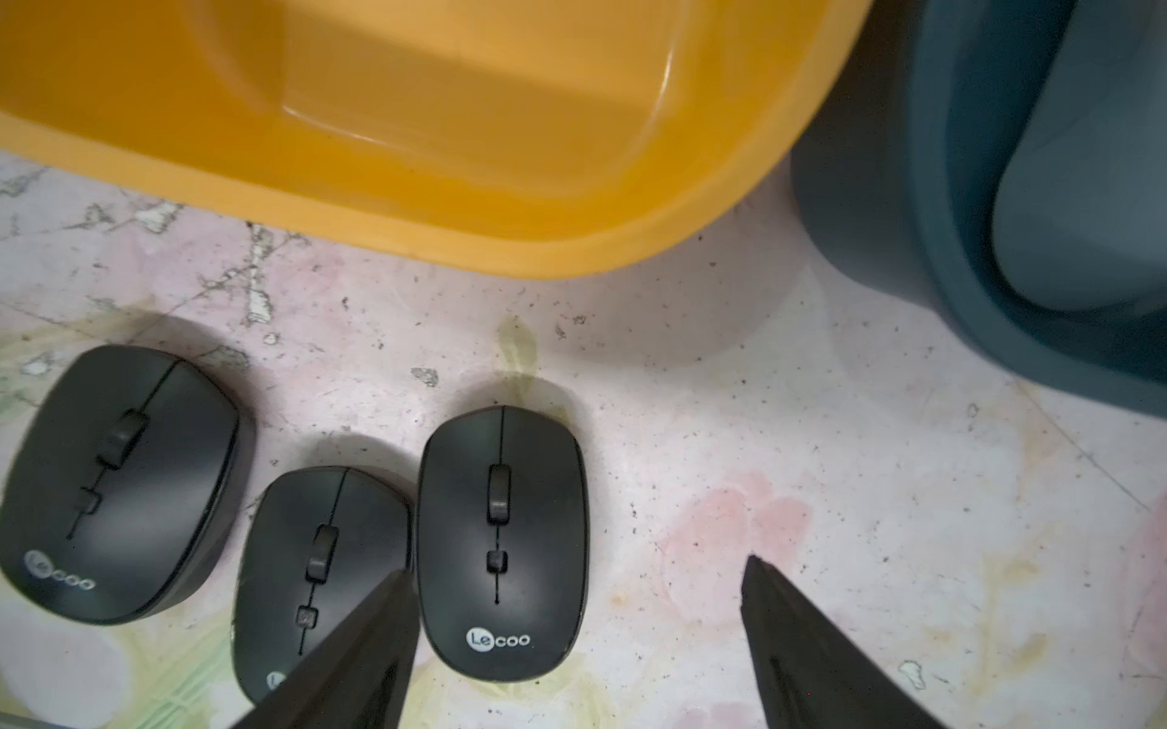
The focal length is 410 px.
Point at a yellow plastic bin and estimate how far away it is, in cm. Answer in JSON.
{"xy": [512, 138], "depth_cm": 12.0}
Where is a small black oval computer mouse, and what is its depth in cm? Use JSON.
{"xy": [330, 540], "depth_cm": 13.4}
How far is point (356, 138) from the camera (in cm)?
12.1
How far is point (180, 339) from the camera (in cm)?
13.9
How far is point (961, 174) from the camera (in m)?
0.123
